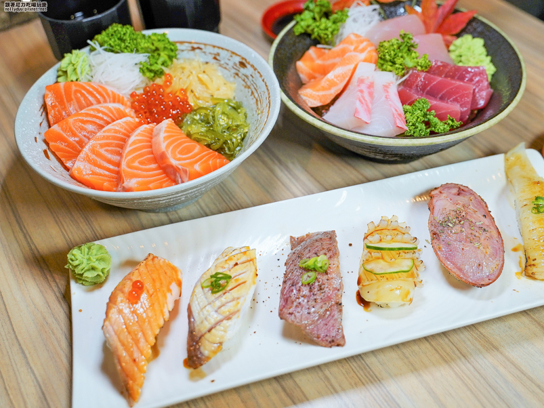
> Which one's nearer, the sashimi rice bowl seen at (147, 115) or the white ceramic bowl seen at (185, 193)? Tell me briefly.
the white ceramic bowl
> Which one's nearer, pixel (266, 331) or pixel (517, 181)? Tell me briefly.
pixel (266, 331)
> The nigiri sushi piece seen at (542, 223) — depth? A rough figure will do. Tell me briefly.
I'd say 13 inches.
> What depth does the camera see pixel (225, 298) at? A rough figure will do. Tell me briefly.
The camera is 12 inches from pixel (225, 298).
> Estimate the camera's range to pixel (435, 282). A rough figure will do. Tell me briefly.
Pixel (435, 282) sits about 13 inches away.
